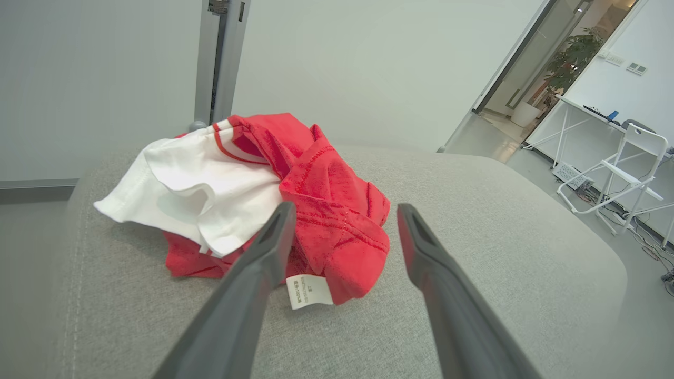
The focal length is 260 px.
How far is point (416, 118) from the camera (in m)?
0.94
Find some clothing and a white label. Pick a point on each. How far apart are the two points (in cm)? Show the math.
Clothing: at (326, 221), depth ≈ 17.7 cm
White label: at (308, 291), depth ≈ 18.8 cm
Gap in the image plane ≈ 5.4 cm
Depth gap = 18.8 - 17.7 = 1.1 cm
Straight-line distance = √(gap in the image plane² + depth gap²) = √(5.4² + 1.1²) = 5.5 cm
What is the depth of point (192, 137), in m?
0.18
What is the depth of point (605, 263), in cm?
51.0
